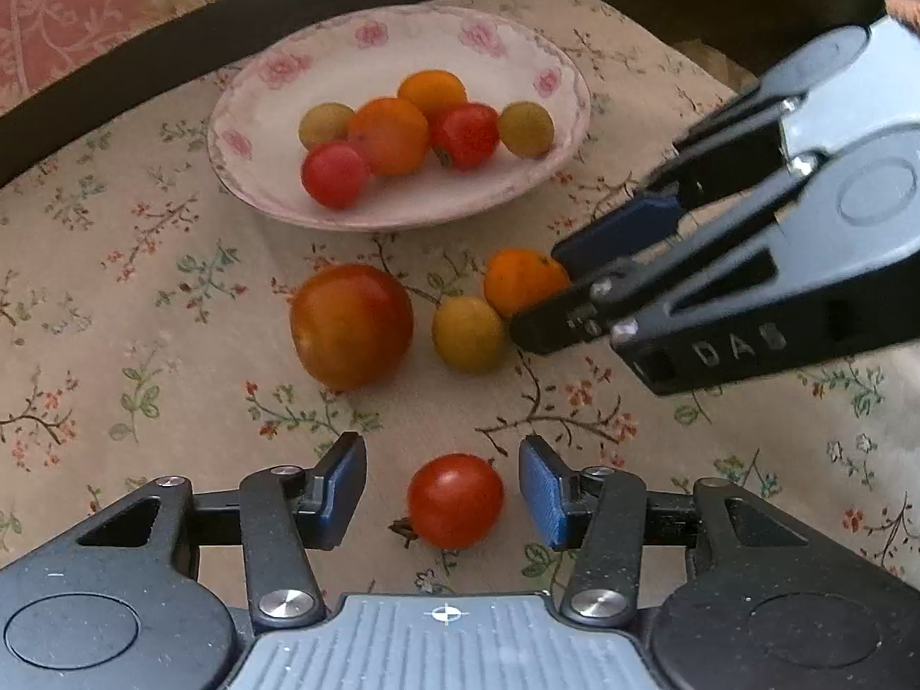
Question: If someone meant to list the big red-orange tomato near (353, 325) and the orange near (523, 280) from left to right but mistakenly went right to left, which would they name first, the big red-orange tomato near (353, 325) or the orange near (523, 280)?
(A) the big red-orange tomato
(B) the orange
Answer: B

Question: In a Cartesian frame with y pointing up over the image, would subtracting the y of the small red tomato near (455, 501) from the y of the orange near (523, 280) give a positive or negative number?
(A) negative
(B) positive
Answer: B

